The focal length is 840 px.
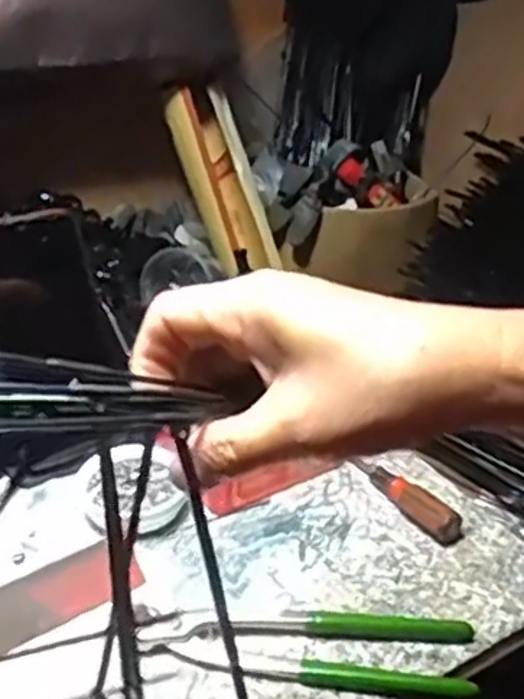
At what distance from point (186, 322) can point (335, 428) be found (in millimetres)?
67

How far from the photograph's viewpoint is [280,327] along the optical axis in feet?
0.92

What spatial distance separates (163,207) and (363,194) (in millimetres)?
210

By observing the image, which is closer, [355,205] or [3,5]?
[3,5]

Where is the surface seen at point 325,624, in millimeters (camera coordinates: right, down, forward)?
(38, 162, 482)

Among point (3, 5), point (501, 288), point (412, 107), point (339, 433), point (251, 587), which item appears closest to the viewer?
point (339, 433)

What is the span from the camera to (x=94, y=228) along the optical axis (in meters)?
0.85

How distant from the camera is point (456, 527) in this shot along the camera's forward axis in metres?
0.56

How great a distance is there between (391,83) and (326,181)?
0.23m

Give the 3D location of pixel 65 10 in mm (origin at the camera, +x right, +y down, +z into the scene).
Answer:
(-148, -255, 683)

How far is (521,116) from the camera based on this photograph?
89.3 cm

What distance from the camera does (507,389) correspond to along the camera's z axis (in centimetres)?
26.7

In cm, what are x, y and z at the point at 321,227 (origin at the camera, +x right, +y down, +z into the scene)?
(6.1, -12.1, 86.8)

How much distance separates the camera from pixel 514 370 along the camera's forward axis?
26.6 cm

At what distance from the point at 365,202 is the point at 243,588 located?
0.48 m

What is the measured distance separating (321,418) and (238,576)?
0.29m

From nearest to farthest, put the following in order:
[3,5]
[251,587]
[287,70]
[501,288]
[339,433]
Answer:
[339,433]
[251,587]
[3,5]
[501,288]
[287,70]

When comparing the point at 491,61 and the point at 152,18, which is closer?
the point at 152,18

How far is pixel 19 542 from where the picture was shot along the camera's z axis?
551 mm

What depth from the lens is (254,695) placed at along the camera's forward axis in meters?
0.45

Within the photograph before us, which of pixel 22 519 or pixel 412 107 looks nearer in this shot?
pixel 22 519

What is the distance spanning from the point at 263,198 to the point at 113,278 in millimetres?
183

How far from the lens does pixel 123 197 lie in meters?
0.92
